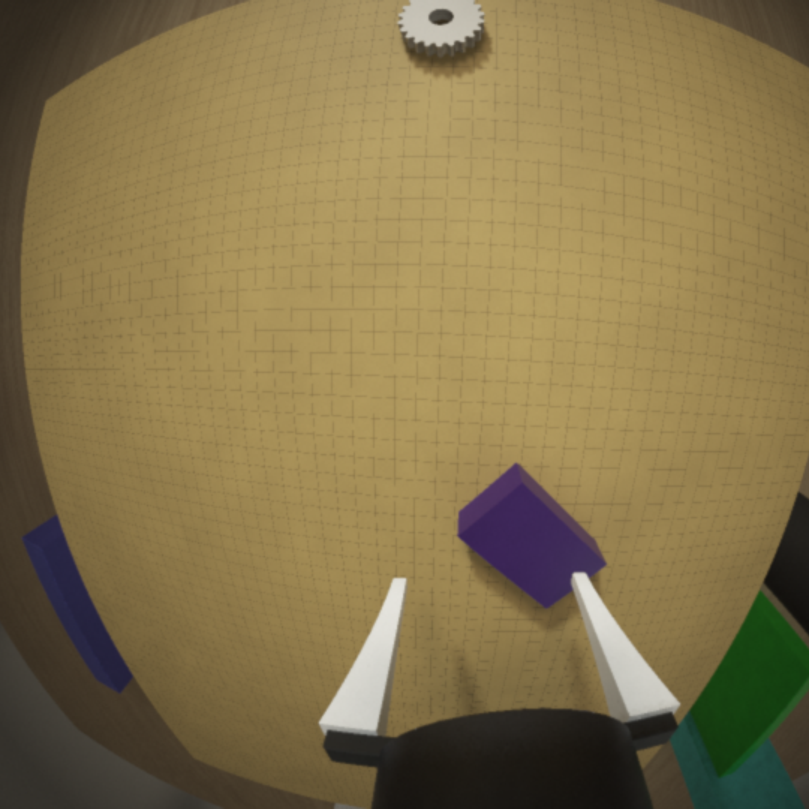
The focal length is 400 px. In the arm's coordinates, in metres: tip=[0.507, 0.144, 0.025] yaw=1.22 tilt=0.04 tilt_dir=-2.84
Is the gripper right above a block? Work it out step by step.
Block: at (528, 537)
Where the gripper would land: (487, 538)
Error right in the picture ≈ 0.017 m
Error up in the picture ≈ 0.001 m
Picture right, in the arm's axes = (cos(yaw), sin(yaw)) = (cos(1.22), sin(1.22)) = (0.344, 0.939)
Picture up, in the arm's axes = (-sin(yaw), cos(yaw)) = (-0.939, 0.344)
Move = error right * picture right + error up * picture up = 0.017 * (0.344, 0.939) + 0.001 * (-0.939, 0.344) = (0.005, 0.016) m
New position = tip + move = (0.507, 0.144) + (0.005, 0.016) = (0.512, 0.160) m
Length of the move = sqrt(0.005^2 + 0.016^2) = 0.017 m
Lined up (within 0.02 m)? 0.017 < 0.02, so yes
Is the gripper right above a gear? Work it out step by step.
Gear: at (441, 36)
Where the gripper would land: (487, 538)
Error right in the picture ≈ -0.016 m
Error up in the picture ≈ 0.220 m
Picture right, in the arm's axes = (cos(yaw), sin(yaw)) = (cos(1.22), sin(1.22)) = (0.344, 0.939)
Picture up, in the arm's axes = (-sin(yaw), cos(yaw)) = (-0.939, 0.344)
Move = error right * picture right + error up * picture up = -0.016 * (0.344, 0.939) + 0.220 * (-0.939, 0.344) = (-0.212, 0.061) m
New position = tip + move = (0.507, 0.144) + (-0.212, 0.061) = (0.295, 0.205) m
Length of the move = sqrt((-0.212)^2 + 0.061^2) = 0.221 m
Lined up (within 0.02 m)? 0.221 >= 0.02, so no
